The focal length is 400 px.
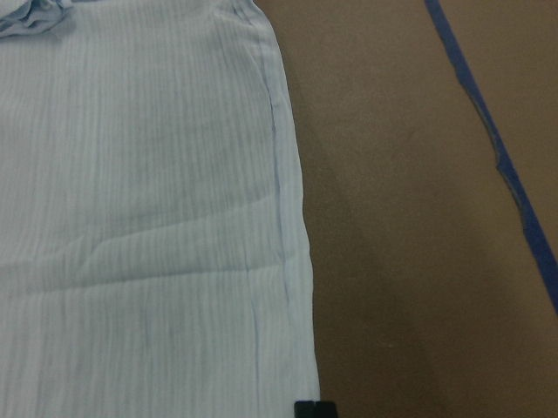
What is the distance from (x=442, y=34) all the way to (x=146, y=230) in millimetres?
237

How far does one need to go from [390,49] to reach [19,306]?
282 millimetres

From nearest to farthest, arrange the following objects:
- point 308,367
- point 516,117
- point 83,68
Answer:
point 308,367 → point 516,117 → point 83,68

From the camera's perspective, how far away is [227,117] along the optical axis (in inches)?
10.49

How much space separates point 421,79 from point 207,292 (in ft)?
0.624

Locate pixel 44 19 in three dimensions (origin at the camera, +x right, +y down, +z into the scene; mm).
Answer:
(-189, -151, 321)

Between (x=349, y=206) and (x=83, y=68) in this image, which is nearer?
(x=349, y=206)

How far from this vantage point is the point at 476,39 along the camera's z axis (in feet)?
0.894

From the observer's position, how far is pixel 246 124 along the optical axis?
263mm

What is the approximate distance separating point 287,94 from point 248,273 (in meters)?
0.123

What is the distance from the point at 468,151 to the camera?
0.238 metres

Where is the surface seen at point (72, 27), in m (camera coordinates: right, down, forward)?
(-0.165, -0.144, 0.321)

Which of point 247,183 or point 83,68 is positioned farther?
point 83,68

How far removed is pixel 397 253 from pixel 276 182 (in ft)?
0.263

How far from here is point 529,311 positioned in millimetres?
198

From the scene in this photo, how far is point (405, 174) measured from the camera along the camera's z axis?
0.236 m

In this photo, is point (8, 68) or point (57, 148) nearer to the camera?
point (57, 148)

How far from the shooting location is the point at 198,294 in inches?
8.61

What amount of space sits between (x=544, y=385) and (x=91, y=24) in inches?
14.93

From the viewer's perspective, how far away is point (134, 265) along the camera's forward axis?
9.05 inches

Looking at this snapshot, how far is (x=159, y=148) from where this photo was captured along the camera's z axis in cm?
26.3

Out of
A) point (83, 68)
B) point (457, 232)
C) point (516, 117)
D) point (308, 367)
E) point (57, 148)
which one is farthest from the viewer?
point (83, 68)

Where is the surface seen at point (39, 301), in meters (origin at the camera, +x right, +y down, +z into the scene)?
(-0.136, 0.053, 0.227)
